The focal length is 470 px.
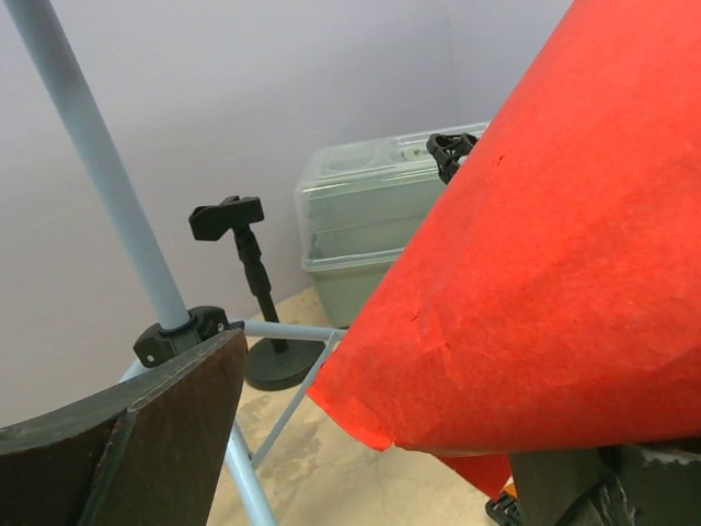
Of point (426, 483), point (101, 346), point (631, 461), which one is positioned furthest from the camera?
point (101, 346)

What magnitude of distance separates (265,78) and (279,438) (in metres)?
0.48

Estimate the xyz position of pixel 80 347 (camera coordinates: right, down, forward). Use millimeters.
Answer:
(-341, 108, 626)

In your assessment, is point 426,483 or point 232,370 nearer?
point 232,370

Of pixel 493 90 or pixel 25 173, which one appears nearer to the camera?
pixel 25 173

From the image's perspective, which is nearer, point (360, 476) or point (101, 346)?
point (360, 476)

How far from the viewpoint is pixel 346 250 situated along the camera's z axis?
611 millimetres

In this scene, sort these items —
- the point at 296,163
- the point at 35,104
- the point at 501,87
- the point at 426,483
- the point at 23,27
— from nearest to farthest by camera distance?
the point at 23,27 < the point at 426,483 < the point at 35,104 < the point at 296,163 < the point at 501,87

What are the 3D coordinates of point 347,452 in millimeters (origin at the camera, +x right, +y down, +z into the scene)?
(-2, 191, 479)

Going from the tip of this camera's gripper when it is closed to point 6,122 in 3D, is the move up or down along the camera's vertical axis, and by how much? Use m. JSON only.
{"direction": "up", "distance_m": 0.174}

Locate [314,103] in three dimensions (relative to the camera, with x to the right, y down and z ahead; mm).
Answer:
(-53, -242, 725)

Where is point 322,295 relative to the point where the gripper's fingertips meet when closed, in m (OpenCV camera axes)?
(-0.042, 0.018, 0.487)

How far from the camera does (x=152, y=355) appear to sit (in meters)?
0.33

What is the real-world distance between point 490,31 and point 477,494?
696mm

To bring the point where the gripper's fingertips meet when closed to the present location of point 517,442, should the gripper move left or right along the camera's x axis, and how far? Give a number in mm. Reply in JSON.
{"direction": "right", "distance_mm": 22}

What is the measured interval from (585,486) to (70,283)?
0.65 meters

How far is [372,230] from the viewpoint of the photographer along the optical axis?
593 millimetres

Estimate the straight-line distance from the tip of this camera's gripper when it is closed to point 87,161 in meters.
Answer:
0.22

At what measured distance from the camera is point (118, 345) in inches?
25.68

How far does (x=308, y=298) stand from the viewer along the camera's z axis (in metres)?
0.77

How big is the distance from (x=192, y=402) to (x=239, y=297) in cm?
64.5

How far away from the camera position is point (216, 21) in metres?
0.62

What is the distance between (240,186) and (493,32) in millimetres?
479

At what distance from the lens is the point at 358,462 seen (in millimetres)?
463

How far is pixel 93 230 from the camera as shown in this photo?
603 millimetres

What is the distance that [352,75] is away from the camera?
2.457 feet
